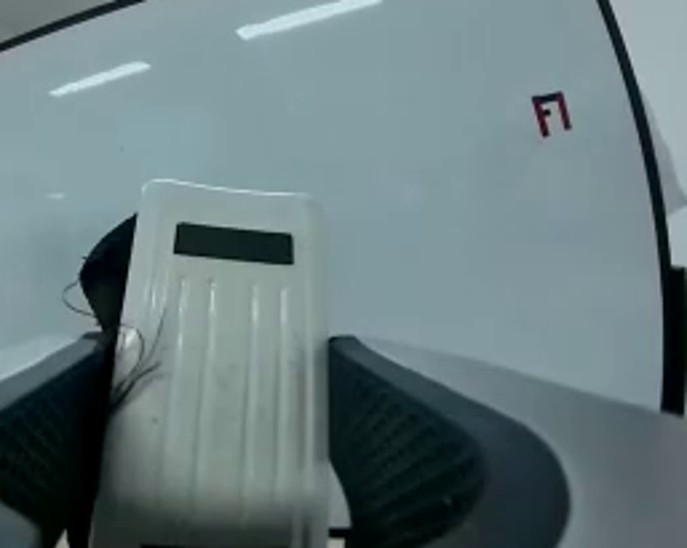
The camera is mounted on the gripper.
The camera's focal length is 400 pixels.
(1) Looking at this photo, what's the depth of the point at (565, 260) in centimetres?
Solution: 57.6 cm.
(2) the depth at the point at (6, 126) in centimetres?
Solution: 54.7 cm.
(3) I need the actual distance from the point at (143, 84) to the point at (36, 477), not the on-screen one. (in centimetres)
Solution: 63.5 cm.
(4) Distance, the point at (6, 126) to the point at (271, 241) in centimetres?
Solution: 78.8 cm.
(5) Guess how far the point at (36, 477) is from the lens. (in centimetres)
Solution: 6.5 cm.
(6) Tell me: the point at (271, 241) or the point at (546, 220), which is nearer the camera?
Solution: The point at (271, 241).
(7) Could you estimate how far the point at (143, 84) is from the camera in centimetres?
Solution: 53.7 cm.
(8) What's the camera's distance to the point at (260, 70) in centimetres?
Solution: 53.7 cm.
